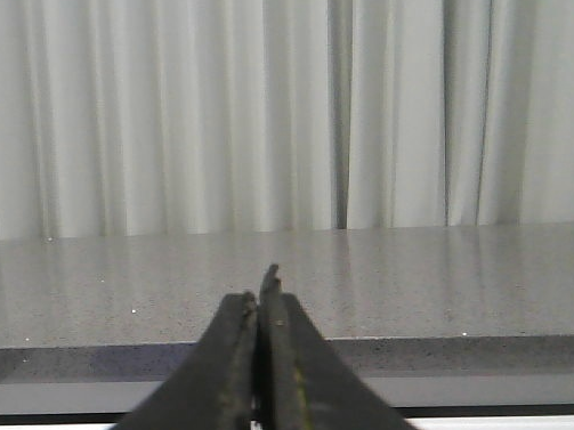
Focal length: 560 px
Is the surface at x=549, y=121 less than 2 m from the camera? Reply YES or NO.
YES
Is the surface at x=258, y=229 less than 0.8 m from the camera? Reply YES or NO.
NO
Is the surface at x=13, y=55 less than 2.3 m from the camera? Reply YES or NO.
YES
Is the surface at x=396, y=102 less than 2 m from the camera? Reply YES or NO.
YES
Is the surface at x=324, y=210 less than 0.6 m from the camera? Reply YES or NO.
NO
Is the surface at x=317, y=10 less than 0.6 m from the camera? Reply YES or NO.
NO
